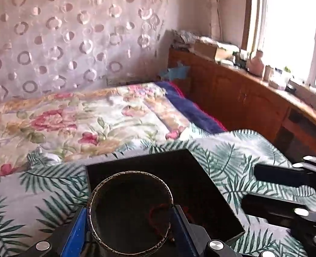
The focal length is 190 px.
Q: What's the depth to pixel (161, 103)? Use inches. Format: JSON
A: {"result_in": 47.1}
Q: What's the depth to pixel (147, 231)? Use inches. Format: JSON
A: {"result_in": 7.1}
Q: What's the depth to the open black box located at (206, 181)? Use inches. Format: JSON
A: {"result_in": 7.7}
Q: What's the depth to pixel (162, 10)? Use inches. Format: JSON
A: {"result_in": 71.7}
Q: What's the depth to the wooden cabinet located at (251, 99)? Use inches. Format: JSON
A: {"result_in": 51.6}
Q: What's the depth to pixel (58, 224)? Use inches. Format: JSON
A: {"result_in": 6.7}
